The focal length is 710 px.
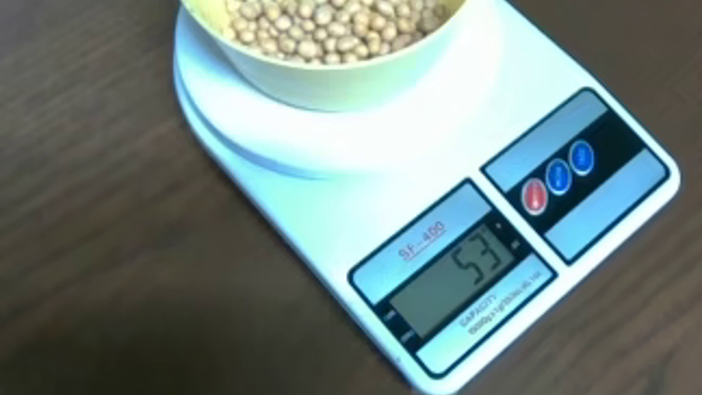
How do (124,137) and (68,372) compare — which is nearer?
(68,372)

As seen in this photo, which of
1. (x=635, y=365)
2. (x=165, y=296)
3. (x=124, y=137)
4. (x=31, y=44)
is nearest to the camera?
(x=635, y=365)

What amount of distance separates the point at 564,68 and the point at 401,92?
0.083m

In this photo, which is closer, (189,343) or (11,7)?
(189,343)

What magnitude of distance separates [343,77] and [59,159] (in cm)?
15.0

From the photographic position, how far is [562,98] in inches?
12.12

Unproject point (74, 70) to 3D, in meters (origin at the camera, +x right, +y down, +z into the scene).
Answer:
(-0.129, -0.059, 0.354)

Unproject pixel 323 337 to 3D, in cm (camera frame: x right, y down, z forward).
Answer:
(-1.1, 5.7, 28.4)

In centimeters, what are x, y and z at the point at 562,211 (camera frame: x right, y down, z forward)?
(8.8, 0.6, 28.7)

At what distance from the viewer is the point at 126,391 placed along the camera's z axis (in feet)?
0.910

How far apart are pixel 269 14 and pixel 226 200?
0.264 feet

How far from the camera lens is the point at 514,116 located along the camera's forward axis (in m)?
0.304

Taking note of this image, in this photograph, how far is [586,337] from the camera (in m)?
0.277

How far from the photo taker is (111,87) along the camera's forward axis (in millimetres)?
348

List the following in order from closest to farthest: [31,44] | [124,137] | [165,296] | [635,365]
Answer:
[635,365] → [165,296] → [124,137] → [31,44]

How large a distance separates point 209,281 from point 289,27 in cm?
10.8

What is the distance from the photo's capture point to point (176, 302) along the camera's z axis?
0.294 m

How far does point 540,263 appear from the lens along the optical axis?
0.277 metres

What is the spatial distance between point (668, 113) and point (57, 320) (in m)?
0.286

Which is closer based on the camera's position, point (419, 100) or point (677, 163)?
point (419, 100)

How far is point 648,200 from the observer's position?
289mm

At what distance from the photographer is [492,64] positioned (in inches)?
12.12
